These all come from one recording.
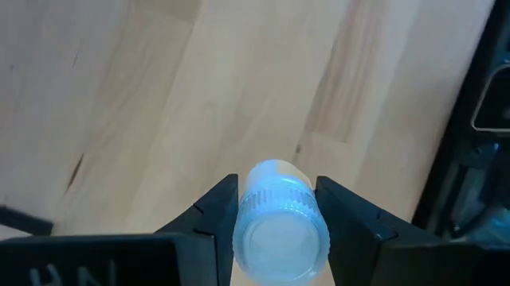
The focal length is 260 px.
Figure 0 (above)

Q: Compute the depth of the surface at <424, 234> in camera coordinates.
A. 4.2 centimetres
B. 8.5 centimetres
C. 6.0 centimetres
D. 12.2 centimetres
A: C
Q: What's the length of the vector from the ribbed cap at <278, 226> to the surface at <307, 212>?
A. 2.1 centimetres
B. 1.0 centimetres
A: B
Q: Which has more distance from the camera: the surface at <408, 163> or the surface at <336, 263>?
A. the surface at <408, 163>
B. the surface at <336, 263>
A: A
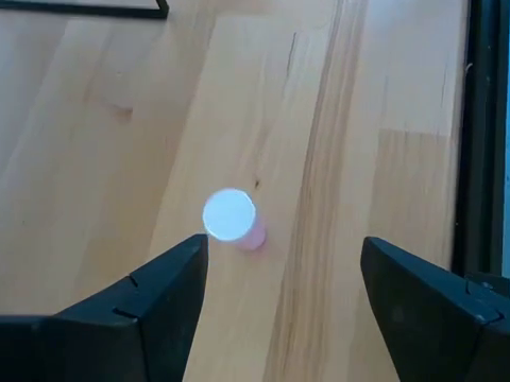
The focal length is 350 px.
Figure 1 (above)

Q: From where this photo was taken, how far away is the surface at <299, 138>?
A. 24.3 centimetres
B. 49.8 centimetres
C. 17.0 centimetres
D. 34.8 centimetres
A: A
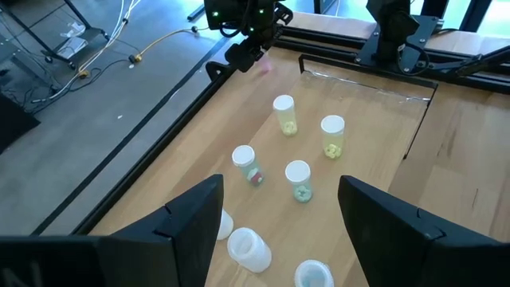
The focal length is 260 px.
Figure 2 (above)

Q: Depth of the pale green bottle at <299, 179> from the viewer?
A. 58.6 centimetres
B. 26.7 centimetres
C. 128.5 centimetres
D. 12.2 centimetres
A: B
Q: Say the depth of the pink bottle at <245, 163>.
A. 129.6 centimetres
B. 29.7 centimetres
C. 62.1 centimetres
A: B
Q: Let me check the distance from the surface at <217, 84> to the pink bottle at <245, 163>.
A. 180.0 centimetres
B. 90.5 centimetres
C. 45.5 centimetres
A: C
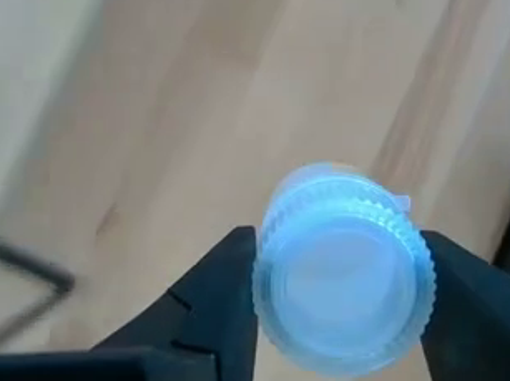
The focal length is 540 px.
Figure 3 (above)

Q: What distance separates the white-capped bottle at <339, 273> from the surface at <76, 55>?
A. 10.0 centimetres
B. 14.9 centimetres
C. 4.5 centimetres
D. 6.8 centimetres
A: B
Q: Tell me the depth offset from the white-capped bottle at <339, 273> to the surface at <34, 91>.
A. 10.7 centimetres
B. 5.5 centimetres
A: A
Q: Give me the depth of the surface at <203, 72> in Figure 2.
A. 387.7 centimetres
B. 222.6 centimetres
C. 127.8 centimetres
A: B
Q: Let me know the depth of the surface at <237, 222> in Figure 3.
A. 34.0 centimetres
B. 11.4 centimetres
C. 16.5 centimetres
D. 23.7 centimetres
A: A
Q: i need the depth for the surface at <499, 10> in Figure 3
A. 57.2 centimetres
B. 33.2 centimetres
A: B
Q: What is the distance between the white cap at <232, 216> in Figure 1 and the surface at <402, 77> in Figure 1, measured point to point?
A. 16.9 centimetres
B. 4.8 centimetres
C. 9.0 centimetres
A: A
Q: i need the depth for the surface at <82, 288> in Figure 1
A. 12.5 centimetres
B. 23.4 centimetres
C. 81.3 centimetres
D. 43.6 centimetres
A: B
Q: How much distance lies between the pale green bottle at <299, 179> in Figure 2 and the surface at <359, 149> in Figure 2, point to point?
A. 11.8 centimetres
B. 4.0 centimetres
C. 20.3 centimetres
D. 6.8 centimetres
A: A
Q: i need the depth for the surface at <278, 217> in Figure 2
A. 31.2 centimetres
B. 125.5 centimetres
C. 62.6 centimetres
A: A
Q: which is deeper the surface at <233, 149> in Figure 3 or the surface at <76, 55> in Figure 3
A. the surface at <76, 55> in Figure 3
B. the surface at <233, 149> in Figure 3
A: B
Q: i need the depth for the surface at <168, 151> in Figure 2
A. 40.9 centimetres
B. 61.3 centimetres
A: B
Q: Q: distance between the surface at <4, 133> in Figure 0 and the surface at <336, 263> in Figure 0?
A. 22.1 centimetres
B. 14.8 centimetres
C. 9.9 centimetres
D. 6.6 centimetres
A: A
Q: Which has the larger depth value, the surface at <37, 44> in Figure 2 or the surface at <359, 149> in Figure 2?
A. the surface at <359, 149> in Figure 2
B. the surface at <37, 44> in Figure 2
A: B
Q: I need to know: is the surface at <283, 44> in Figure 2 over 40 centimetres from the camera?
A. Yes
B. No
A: A
